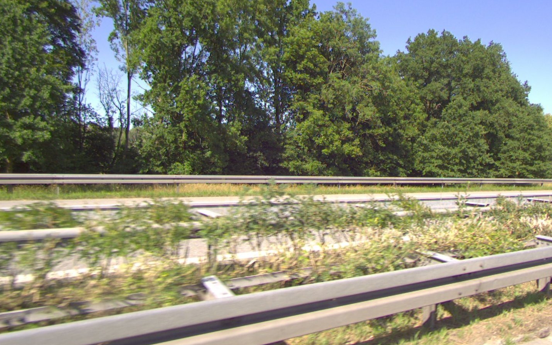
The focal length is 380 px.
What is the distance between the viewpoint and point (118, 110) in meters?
46.5

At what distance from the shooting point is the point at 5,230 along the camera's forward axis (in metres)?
2.55

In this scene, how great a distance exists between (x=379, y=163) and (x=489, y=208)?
50.0m

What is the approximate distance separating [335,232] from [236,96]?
35.9 meters

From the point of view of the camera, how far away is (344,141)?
44.2 metres

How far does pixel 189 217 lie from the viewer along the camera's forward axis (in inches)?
133

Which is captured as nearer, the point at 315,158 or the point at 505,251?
the point at 505,251

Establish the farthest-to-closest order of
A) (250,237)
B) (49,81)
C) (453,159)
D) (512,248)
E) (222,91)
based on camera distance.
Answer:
(453,159) > (222,91) > (49,81) > (512,248) > (250,237)

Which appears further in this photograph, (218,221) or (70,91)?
(70,91)

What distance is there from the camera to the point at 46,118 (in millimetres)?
23032

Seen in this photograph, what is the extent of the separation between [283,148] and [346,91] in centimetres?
979

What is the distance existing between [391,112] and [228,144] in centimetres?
2365

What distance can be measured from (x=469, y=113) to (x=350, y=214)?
5069 centimetres

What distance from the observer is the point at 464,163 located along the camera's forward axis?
47660 millimetres

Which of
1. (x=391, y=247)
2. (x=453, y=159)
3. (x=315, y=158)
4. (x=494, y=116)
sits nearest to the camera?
(x=391, y=247)

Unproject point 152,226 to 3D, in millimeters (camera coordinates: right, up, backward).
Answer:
(-902, -374, -2790)

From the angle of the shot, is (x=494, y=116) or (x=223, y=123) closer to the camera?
(x=223, y=123)

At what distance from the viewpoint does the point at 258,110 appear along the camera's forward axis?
43.6 metres

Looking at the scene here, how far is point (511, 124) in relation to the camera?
188 ft

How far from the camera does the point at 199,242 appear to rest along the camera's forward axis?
2877 millimetres

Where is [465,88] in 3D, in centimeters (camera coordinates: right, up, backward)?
(2784, 1185, -5518)

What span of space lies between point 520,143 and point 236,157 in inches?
1662

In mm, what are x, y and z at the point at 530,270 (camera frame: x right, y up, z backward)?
(2396, -882, -3554)
